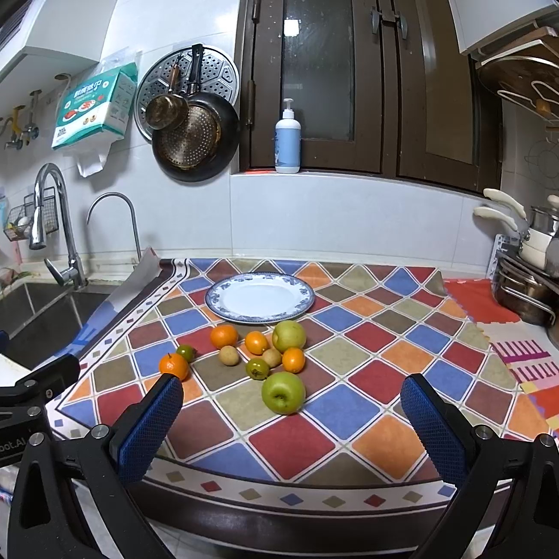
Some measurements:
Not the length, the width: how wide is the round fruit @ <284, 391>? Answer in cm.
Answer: Roughly 4.9 cm.
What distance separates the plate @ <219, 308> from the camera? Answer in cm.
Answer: Roughly 48.1 cm.
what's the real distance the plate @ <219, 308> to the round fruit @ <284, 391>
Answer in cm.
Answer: Roughly 25.9 cm.
